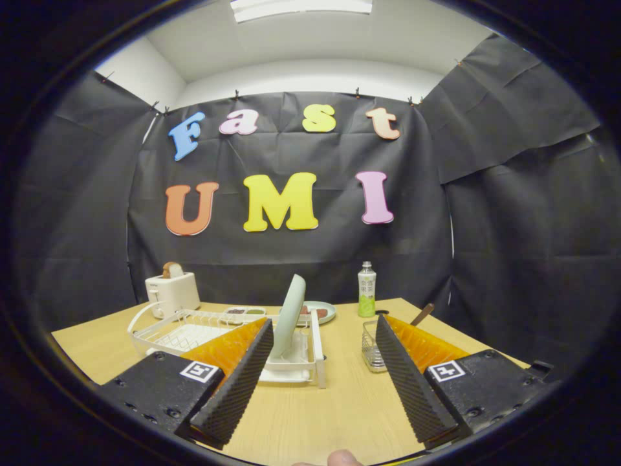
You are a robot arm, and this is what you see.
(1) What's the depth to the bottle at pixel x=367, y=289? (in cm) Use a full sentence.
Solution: Relative to the camera, the bottle at pixel x=367, y=289 sits at a depth of 64.1 cm.
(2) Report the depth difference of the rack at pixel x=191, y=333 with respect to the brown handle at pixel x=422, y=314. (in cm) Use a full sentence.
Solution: The distance from the camera to the rack at pixel x=191, y=333 exceeds that to the brown handle at pixel x=422, y=314 by 14.5 cm.
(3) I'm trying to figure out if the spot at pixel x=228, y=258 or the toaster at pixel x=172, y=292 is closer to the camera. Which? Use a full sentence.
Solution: Of the two, the spot at pixel x=228, y=258 and the toaster at pixel x=172, y=292, the one nearest the camera is the toaster at pixel x=172, y=292.
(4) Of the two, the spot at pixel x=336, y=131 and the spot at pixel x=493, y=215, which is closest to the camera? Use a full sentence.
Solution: Looking at the spot at pixel x=336, y=131 and the spot at pixel x=493, y=215, the camera sits closer to the spot at pixel x=493, y=215.
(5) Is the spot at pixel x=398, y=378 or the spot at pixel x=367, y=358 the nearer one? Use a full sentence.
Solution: Of the spot at pixel x=398, y=378 and the spot at pixel x=367, y=358, the one in front from the camera's view is the spot at pixel x=398, y=378.
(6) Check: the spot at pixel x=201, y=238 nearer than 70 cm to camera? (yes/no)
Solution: No
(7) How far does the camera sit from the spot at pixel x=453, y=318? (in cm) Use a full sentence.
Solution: Judging by eye, the spot at pixel x=453, y=318 is 85.7 cm from the camera.
